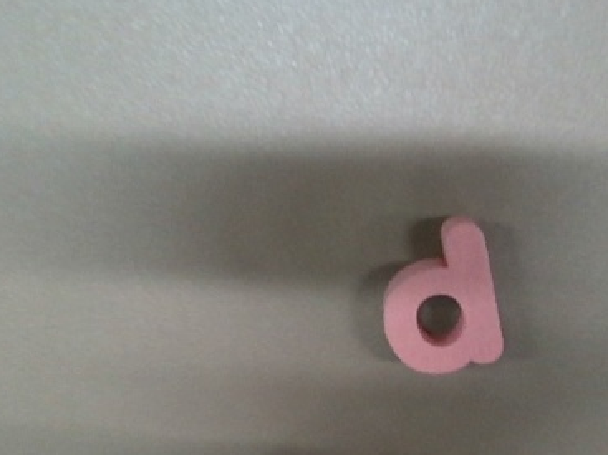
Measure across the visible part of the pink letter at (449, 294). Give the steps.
Actual size ≈ 2.3 cm
Edge pixels: (385, 305), (492, 288)
Size in the image = √((492 − 385)² + (305 − 288)²) = 108 px
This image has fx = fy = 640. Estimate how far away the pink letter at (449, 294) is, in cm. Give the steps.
Distance from the camera = focal length × actual size / size in the image = 640 × 2.3 / 108 = 13.6 cm
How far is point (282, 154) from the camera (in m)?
0.138
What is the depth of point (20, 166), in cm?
13.8
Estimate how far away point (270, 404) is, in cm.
15.2
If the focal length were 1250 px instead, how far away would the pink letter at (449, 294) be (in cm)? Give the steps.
Distance from the camera = focal length × actual size / size in the image = 1250 × 2.3 / 108 = 26.6 cm
